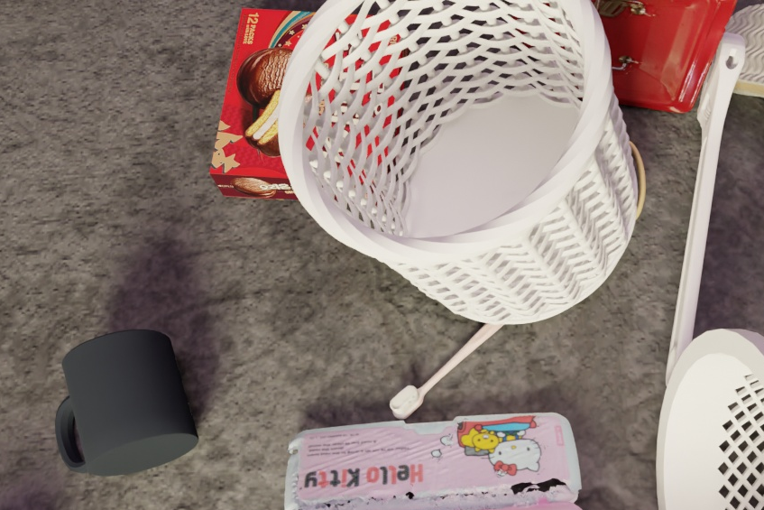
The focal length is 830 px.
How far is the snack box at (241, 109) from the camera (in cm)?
66.2
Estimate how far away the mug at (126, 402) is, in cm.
57.0
